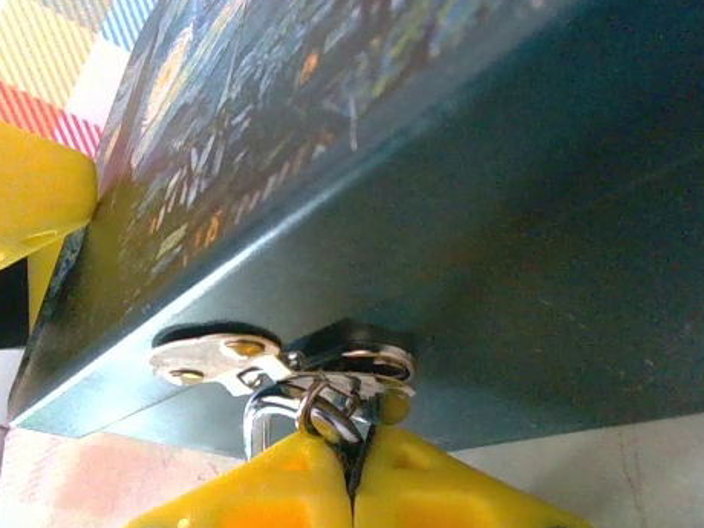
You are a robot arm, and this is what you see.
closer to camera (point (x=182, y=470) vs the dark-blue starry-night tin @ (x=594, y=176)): The dark-blue starry-night tin @ (x=594, y=176).
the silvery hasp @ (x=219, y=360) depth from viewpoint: 8.7 cm.
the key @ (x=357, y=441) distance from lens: 8.5 cm.
